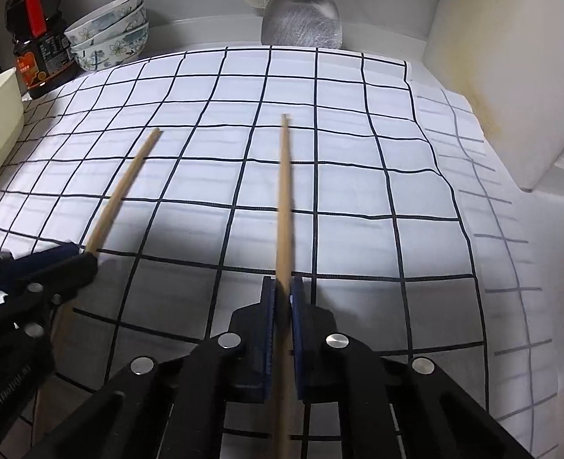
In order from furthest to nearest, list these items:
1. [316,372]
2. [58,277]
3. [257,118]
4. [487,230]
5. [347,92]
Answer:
[347,92] > [257,118] > [487,230] > [58,277] > [316,372]

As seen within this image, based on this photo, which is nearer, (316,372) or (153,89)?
(316,372)

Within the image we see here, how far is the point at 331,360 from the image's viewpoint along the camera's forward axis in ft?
0.242

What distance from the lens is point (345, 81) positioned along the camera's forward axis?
231 mm

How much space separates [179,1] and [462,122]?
40.3cm

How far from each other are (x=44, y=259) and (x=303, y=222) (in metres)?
0.142

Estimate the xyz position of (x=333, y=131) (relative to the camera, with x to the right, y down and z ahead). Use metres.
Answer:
(0.039, -0.074, 0.198)

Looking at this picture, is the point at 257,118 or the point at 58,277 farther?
the point at 257,118

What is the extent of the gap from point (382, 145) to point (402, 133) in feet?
0.102

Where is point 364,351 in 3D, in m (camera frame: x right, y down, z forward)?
(0.024, 0.036, 0.073)

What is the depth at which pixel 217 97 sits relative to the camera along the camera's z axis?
0.736 ft

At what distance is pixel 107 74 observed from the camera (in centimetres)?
23.9

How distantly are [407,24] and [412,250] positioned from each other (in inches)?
14.34

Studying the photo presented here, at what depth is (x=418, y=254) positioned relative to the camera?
139 millimetres

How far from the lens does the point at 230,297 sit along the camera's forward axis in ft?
0.416

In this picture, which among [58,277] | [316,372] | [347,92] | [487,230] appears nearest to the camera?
[316,372]

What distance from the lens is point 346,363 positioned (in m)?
0.069

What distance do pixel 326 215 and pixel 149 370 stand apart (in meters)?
0.120

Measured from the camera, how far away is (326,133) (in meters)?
0.195

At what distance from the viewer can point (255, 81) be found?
232 mm

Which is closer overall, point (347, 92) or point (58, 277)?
point (58, 277)

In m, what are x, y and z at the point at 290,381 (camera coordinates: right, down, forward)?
(0.003, 0.064, 0.104)

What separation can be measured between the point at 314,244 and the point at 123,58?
1.110 feet
